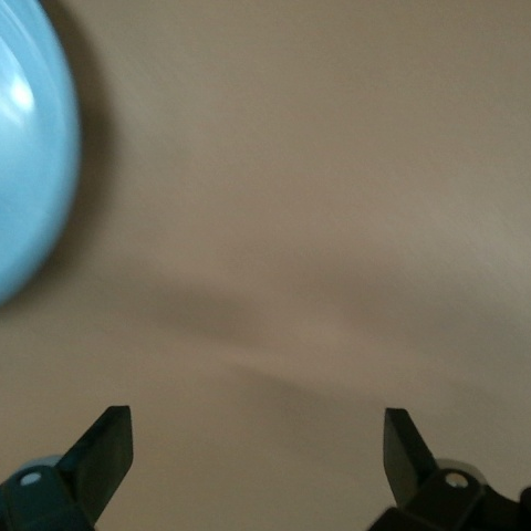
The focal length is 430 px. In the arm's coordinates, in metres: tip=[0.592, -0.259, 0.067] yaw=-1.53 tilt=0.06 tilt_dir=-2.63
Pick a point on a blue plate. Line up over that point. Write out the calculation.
Blue plate: at (1, 104)
Where the gripper would land: (262, 363)
Offset right in the image ≈ -0.121 m
Offset up in the image ≈ 0.138 m
Image right, in the arm's axes = (cos(yaw), sin(yaw)) = (cos(-1.53), sin(-1.53)) = (0.041, -0.999)
Image up, in the arm's axes = (-sin(yaw), cos(yaw)) = (0.999, 0.041)
Move = offset right × image right + offset up × image up = -0.121 × (0.041, -0.999) + 0.138 × (0.999, 0.041) = (0.133, 0.127) m
Target = tip + move = (0.592, -0.259) + (0.133, 0.127) = (0.725, -0.132) m
Distance to move = √(0.133² + 0.127²) = 0.184 m
Lined up before moving (within 0.02 m)? 0.184 ≥ 0.02, so no
